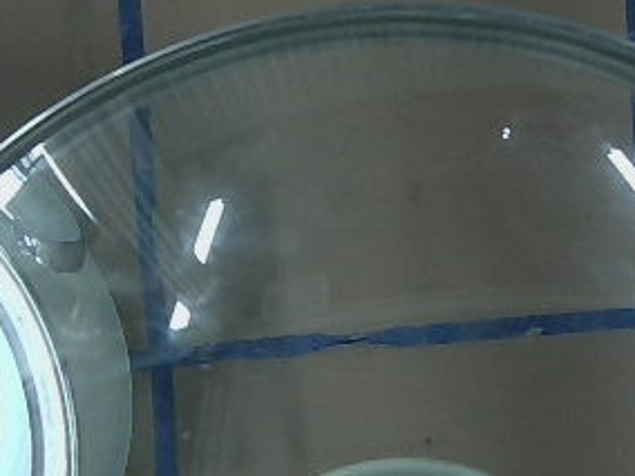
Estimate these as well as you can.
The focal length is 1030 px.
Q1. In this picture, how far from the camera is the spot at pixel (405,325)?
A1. I'd estimate 0.480 m.

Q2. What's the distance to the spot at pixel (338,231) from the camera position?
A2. Close to 0.473 m.

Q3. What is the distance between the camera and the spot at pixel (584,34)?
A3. Looks like 0.213 m.

